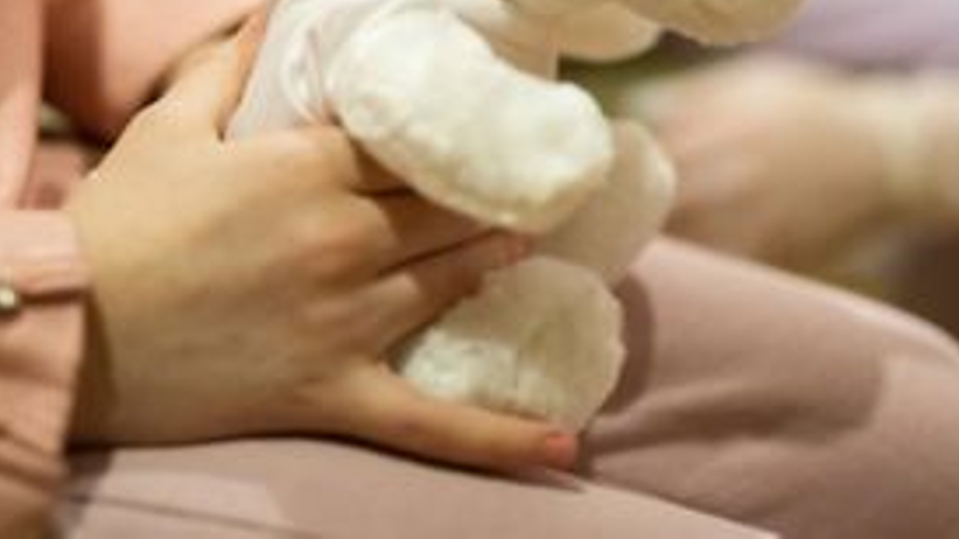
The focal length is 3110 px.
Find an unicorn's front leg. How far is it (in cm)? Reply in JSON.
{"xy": [467, 120], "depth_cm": 80.9}
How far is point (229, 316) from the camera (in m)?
0.835
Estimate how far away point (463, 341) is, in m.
0.857
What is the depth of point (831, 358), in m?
0.963
